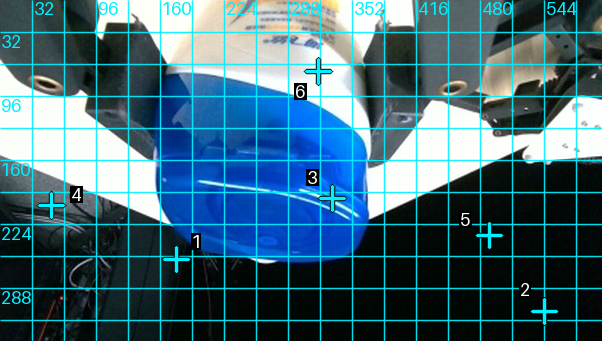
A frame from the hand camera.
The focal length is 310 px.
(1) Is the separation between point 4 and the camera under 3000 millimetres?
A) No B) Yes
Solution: B)
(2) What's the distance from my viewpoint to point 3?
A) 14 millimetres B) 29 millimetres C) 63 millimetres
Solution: C)
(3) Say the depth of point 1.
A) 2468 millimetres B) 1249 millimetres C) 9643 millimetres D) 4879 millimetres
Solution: B)
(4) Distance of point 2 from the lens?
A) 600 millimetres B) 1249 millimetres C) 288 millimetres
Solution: A)
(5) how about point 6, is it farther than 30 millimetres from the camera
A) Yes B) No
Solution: A)
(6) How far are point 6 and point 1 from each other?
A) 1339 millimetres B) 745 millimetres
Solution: A)
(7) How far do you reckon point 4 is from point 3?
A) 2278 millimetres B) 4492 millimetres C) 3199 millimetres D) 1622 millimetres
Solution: D)
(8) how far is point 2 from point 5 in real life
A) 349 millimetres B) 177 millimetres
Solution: B)
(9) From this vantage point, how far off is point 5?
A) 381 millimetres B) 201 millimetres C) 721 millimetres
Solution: C)
